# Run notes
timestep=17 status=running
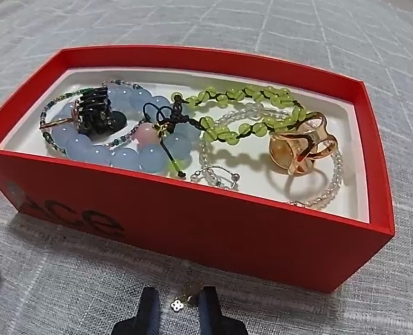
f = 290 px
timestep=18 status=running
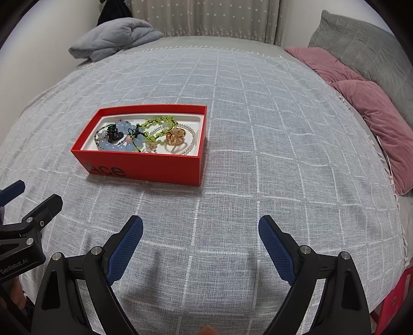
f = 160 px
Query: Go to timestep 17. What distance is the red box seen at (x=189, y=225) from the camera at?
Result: 103 mm
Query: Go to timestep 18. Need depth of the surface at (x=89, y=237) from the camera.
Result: 155 mm
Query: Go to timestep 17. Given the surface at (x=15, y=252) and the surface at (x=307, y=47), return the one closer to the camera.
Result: The surface at (x=15, y=252)
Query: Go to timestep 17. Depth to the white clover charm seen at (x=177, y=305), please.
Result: 114 mm
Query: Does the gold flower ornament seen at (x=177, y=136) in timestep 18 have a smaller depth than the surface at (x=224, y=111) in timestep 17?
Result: No
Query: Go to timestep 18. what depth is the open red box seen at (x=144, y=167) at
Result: 174 mm
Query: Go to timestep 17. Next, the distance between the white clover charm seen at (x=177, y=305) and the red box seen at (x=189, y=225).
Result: 40 mm
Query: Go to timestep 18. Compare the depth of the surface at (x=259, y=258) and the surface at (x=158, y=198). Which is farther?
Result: The surface at (x=158, y=198)
